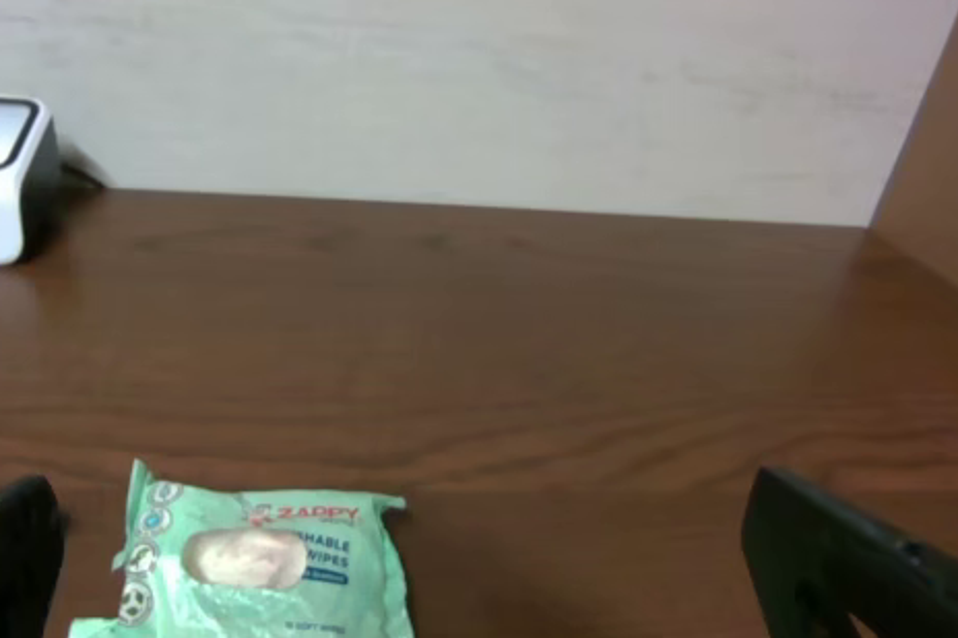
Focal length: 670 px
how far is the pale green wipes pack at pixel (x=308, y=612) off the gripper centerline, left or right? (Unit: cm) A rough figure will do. left 3 cm
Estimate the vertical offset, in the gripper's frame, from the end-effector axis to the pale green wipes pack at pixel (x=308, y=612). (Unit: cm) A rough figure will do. down 12 cm
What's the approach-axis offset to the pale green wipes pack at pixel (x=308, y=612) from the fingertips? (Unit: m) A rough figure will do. 0.09 m
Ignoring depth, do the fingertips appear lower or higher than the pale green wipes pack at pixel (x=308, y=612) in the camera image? higher
